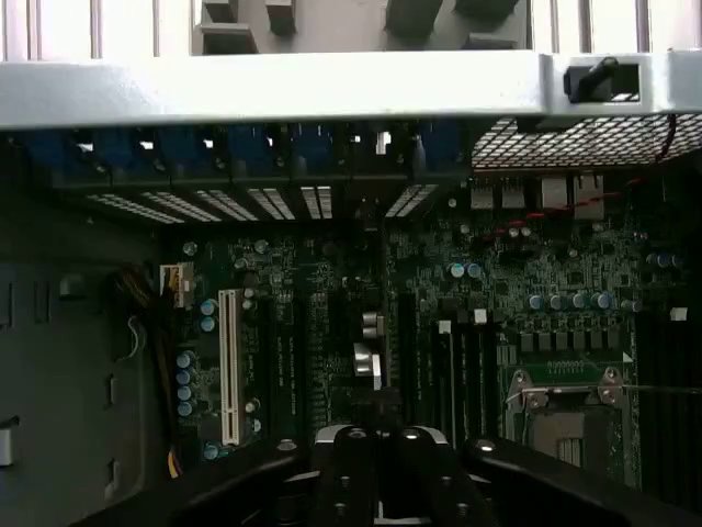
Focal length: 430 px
> Compared with point column 133, row 29, is point column 409, row 154 closer to the camera? Write 1 for yes and 0 for no.
1
> Is point column 575, row 69 or is point column 17, row 480 the farther one from the camera? Tell me briefly.
Point column 17, row 480, by depth.
> Depth reading at point column 538, row 458? Round it. Tell me briefly.
Approximately 0.10 meters.
> what depth is point column 93, row 244 at
Round it. Tell me briefly.
I'd say 0.19 meters.
> How far away from the viewer does point column 161, row 458 sit? Round it. Tell me briefly.
Point column 161, row 458 sits about 0.25 meters away.
